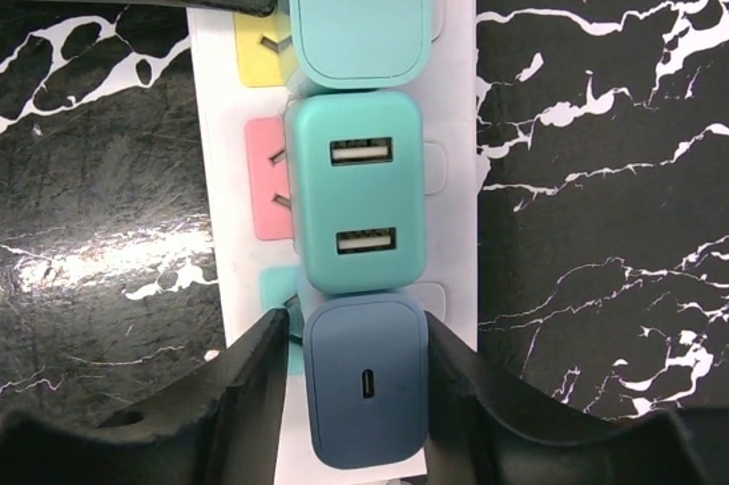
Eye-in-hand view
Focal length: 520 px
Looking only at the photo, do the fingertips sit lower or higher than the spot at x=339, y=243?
In the photo, the fingertips appear lower than the spot at x=339, y=243.
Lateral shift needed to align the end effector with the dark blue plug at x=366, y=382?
Estimate: 0.2 inches right.
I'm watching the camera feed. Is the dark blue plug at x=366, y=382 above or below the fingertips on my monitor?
In the 2D image, the dark blue plug at x=366, y=382 is below the fingertips.
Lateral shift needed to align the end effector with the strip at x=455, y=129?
Estimate: 1.2 inches right.
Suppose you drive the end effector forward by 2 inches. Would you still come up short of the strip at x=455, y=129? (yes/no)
No.
